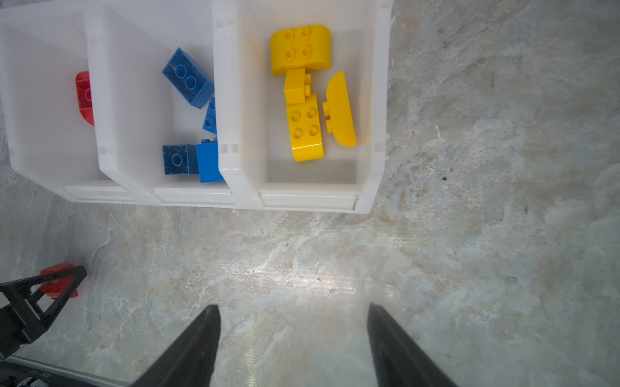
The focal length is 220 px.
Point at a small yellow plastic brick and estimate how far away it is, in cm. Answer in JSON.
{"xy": [300, 46], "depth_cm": 21.0}
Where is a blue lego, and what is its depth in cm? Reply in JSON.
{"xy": [181, 70], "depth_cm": 23.8}
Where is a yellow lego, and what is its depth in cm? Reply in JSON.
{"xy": [336, 108], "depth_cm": 20.0}
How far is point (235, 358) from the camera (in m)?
0.29
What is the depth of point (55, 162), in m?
0.25
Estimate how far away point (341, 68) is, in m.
0.23
